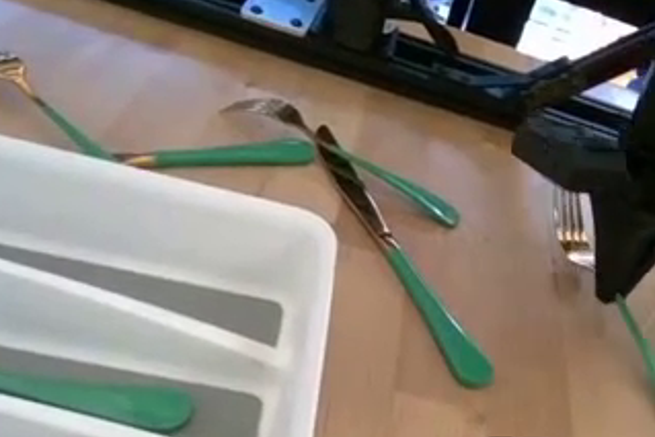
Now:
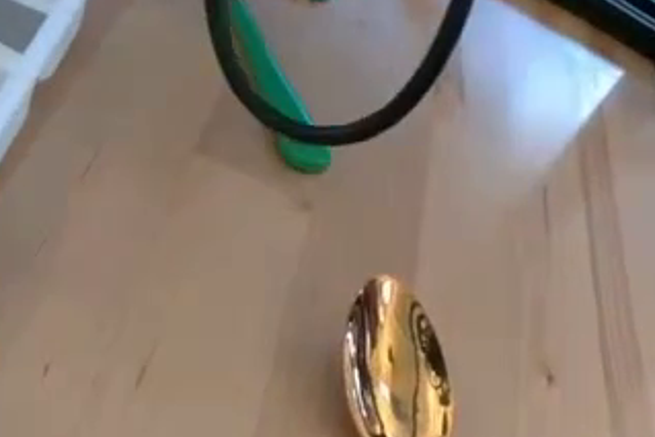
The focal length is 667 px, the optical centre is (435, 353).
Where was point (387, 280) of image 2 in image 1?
out of view
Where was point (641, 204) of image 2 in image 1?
out of view
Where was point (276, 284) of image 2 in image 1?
out of view
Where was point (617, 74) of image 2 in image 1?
out of view
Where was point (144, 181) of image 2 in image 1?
[366, 424]
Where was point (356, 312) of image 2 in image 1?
out of view
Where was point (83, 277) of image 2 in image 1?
out of view
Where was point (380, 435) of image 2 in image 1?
out of view
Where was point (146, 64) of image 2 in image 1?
[345, 322]
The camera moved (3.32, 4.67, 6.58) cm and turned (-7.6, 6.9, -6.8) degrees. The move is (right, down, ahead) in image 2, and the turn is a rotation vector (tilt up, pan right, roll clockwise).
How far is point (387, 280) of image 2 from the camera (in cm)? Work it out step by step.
Match in image 1: out of view, so can't triangulate
Depth by eye ≈ 22.4 cm
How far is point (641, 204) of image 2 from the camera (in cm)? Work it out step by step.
Match in image 1: out of view, so can't triangulate
Depth by eye ≈ 39.2 cm
